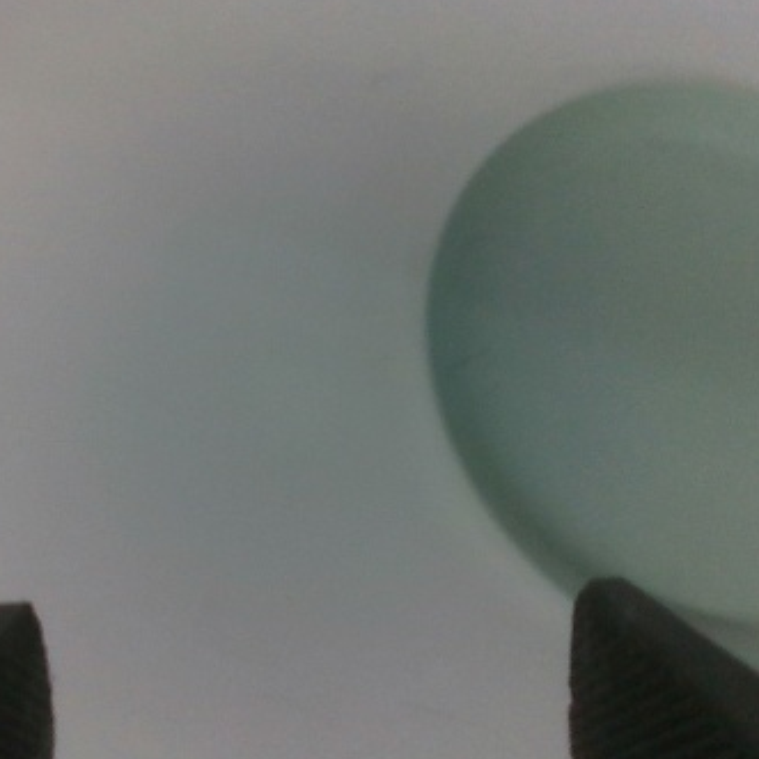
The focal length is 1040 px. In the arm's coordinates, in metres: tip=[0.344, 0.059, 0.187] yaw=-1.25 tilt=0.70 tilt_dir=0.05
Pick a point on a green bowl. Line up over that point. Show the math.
Green bowl: pixel (718, 365)
Where the gripper would land: (172, 708)
Offset right in the image ≈ 0.175 m
Offset up in the image ≈ 0.102 m
Image right, in the arm's axes = (cos(yaw), sin(yaw)) = (cos(-1.25), sin(-1.25)) = (0.315, -0.949)
Image up, in the arm's axes = (-sin(yaw), cos(yaw)) = (0.949, 0.315)
Move = offset right · image right + offset up · image up = 0.175 · (0.315, -0.949) + 0.102 · (0.949, 0.315) = (0.152, -0.134) m
New position = tip + move = (0.344, 0.059) + (0.152, -0.134) = (0.496, -0.075) m
Distance to move = √(0.152² + (-0.134)²) = 0.203 m
Lined up already (within 0.02 m)? 0.203 ≥ 0.02, so no
